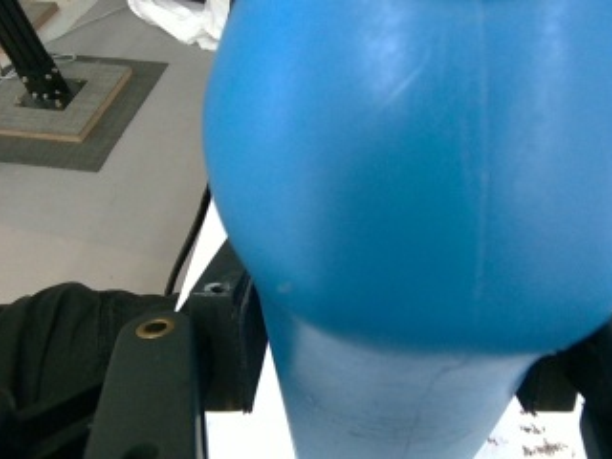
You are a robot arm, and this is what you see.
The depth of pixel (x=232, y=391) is 8 centimetres.
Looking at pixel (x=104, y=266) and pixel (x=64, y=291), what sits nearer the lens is pixel (x=64, y=291).
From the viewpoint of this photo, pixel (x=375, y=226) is 5 centimetres away.
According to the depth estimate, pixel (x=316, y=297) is 5 centimetres from the camera.
